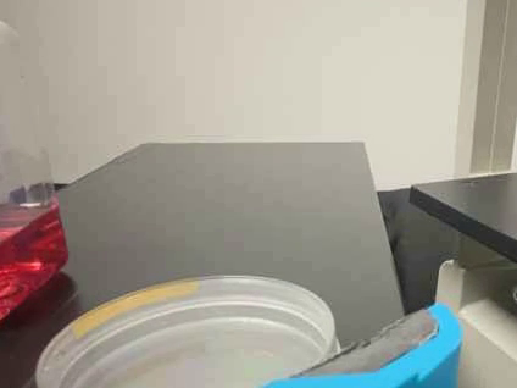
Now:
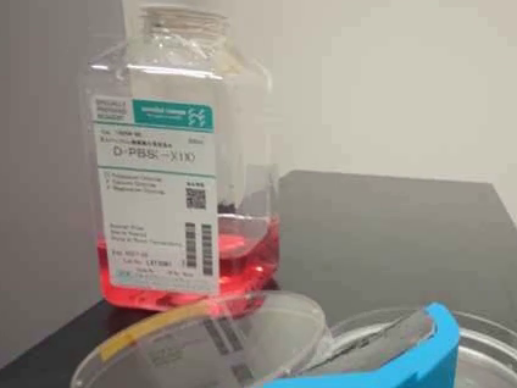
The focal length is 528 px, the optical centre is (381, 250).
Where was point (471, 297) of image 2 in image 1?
[299, 269]
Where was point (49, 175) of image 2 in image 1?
out of view
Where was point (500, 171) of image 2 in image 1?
[388, 129]
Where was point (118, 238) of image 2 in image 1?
out of view
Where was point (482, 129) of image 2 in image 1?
[365, 87]
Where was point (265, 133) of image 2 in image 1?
[5, 100]
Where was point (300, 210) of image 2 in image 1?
[132, 188]
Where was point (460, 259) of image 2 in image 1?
[301, 227]
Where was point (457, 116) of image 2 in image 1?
[338, 74]
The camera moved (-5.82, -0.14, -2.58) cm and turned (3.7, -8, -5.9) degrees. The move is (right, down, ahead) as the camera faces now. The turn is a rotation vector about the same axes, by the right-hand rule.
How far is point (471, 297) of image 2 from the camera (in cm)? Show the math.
In image 1: (299, 269)
Lens distortion: small
Without the rotation = (299, 269) rotated by (-3.7, 8, 5.9) degrees = (370, 298)
Shift in x = 370 - 471 = -101 px
Pixels from centre = 370 - 381 = -11 px
Depth = (focal length × move right - pixels from centre × move ahead) / shift = (528 × (-5.82) - (-11) × (-2.58)) / (-101) = (-3072.96 - 28.38) / (-101) = -3101.34 / (-101) = 30.7 cm
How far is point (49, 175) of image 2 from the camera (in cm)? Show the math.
In image 1: out of view, so can't triangulate
Estimated depth ≈ 36.5 cm
